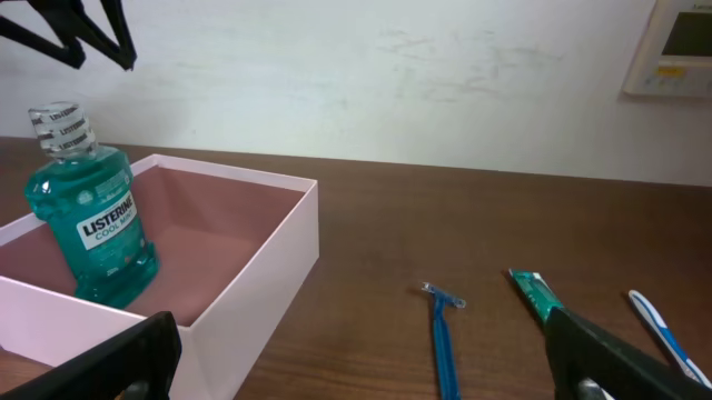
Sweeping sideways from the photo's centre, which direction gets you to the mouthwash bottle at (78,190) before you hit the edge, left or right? left
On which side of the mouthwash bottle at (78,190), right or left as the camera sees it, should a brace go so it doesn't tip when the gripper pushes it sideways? left
